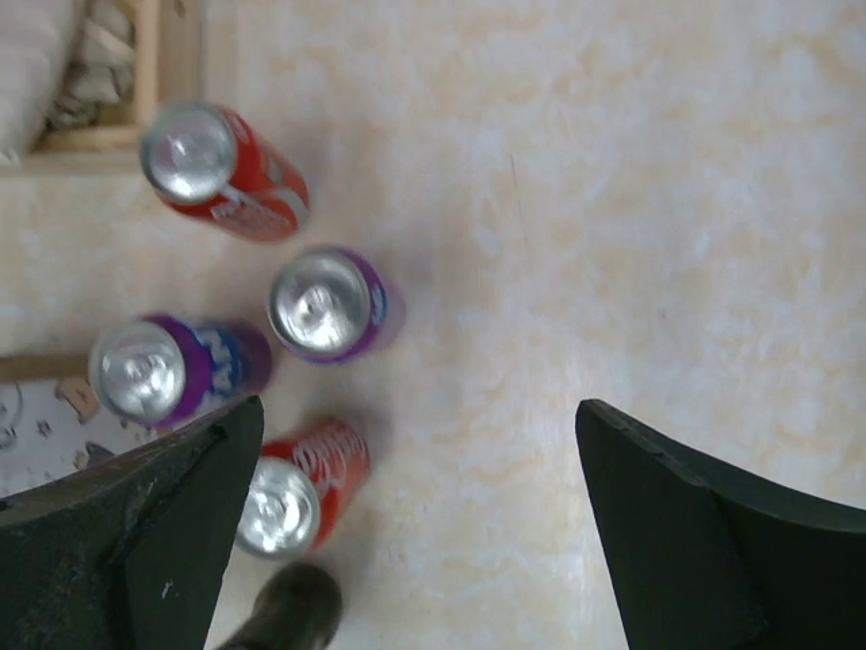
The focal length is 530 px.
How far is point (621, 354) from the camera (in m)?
0.373
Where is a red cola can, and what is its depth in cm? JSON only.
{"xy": [307, 474], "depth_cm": 27.6}
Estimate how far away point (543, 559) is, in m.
0.376
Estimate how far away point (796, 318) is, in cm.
36.5
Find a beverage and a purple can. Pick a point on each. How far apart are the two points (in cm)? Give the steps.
Beverage: at (209, 165), depth ≈ 27.6 cm
Purple can: at (332, 310), depth ≈ 27.3 cm
Gap across the image ≈ 10.0 cm
Depth gap = 27.6 − 27.3 = 0.3 cm
Distance = √(gap across the image² + depth gap²) = √(10.0² + 0.3²) = 10.0 cm
